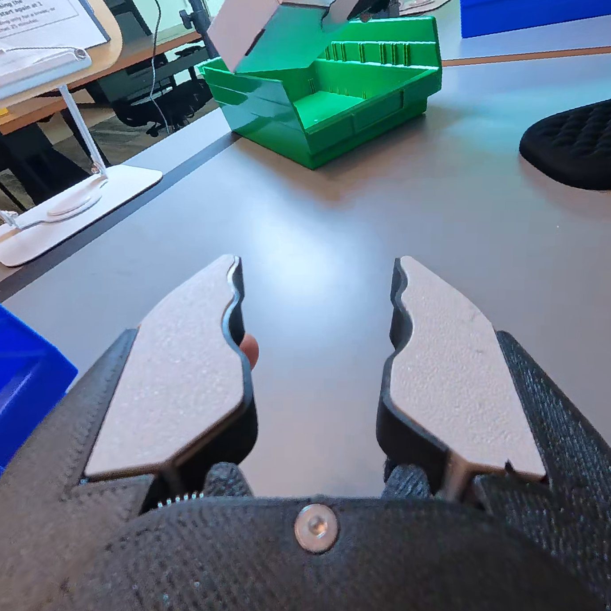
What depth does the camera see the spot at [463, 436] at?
6.7 centimetres
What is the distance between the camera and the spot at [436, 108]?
45.9 centimetres
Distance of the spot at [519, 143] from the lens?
34.8 centimetres
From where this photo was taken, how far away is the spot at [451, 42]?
64.2 centimetres
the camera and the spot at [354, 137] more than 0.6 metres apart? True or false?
false
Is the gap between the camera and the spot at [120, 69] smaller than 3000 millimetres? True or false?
true
